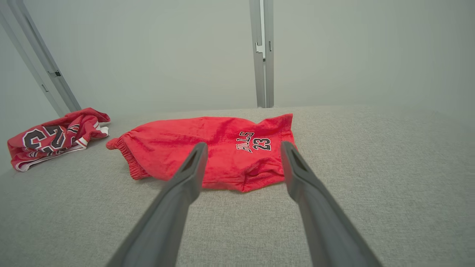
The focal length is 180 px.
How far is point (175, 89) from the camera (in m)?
0.851
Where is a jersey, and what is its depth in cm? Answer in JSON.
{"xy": [52, 137], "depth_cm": 40.3}
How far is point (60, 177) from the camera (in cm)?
34.4
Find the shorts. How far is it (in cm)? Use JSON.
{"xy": [223, 134], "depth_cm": 34.2}
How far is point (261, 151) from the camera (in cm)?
30.9
